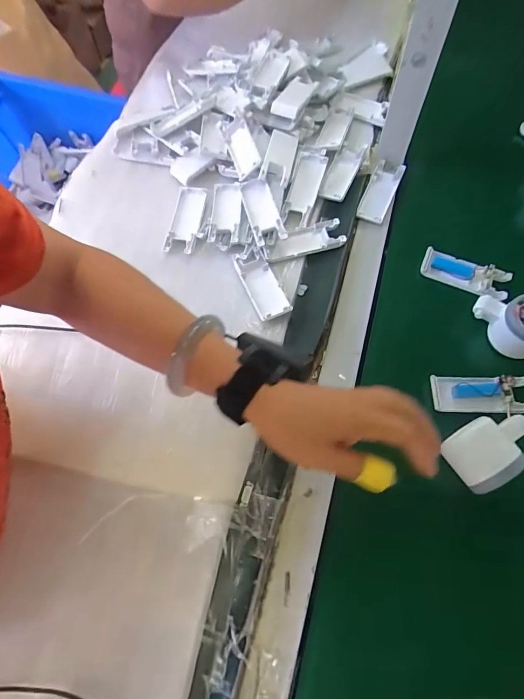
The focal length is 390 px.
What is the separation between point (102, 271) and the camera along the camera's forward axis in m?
0.32

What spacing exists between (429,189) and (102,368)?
1.851ft

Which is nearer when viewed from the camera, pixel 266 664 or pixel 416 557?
pixel 266 664

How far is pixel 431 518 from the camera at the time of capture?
0.46 m

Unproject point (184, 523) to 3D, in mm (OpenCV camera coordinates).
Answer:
(-75, 169, 380)

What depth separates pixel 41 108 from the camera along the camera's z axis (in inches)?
31.85

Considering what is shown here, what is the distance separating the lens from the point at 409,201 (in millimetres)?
631

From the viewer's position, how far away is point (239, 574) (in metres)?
0.37

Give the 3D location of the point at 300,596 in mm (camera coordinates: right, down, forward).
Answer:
(35, 227, 362)

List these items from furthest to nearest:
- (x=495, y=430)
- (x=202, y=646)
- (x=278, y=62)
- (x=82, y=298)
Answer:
(x=278, y=62) → (x=495, y=430) → (x=202, y=646) → (x=82, y=298)

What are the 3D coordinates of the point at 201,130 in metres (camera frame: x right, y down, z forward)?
(-0.087, -0.313, 0.563)

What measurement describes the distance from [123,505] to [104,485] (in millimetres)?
27

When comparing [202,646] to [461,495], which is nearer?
[202,646]

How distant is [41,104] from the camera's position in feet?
2.63

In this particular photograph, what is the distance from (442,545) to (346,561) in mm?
112

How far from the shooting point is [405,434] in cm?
29.7

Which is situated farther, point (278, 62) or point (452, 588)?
point (278, 62)

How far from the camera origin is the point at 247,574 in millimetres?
373

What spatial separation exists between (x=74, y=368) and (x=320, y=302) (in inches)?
11.78

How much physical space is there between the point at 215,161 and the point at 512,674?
683mm

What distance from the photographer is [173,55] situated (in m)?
0.66

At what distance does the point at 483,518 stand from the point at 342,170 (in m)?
0.49

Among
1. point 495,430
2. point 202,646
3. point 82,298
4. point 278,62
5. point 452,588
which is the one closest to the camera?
point 82,298
